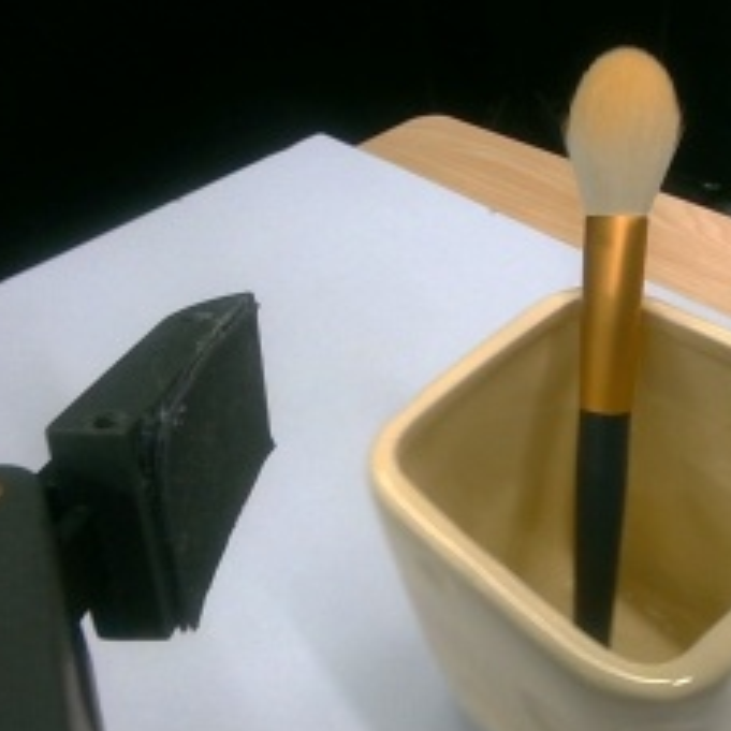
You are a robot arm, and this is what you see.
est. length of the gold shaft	5cm.
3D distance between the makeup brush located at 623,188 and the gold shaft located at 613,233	1cm.
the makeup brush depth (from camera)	16cm.
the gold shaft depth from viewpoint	16cm.
